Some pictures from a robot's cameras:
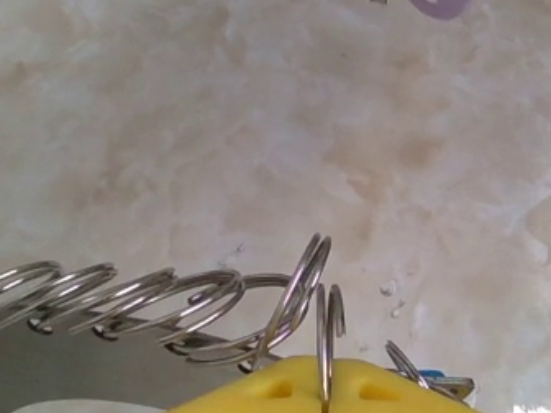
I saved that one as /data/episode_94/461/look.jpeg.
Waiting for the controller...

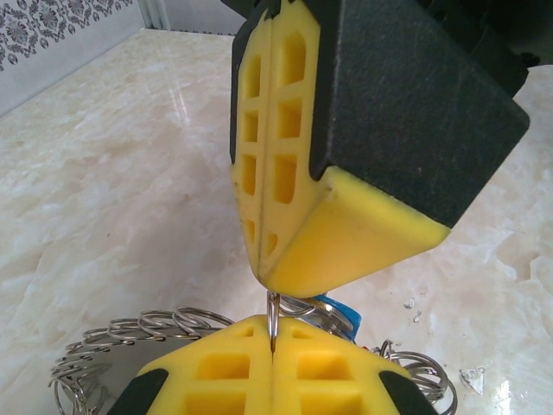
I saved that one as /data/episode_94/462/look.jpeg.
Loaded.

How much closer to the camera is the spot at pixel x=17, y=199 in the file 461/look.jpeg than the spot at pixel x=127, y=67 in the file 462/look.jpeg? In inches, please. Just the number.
10.1
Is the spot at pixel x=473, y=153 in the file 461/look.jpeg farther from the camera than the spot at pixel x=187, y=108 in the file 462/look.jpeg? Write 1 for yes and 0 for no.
0
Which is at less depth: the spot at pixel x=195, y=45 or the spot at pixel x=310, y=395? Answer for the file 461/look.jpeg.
spot at pixel x=310, y=395
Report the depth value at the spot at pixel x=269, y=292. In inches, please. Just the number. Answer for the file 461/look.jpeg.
11.3
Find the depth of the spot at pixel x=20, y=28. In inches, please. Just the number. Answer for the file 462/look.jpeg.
19.9
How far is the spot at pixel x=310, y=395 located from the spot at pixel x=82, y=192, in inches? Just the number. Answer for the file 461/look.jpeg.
9.5
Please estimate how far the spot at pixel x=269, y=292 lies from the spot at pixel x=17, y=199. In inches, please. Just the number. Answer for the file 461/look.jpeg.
4.7
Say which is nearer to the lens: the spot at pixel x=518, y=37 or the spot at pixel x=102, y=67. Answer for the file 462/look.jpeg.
spot at pixel x=518, y=37
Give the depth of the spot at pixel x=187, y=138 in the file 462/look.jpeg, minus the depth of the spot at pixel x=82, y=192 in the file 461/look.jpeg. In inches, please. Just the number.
3.9
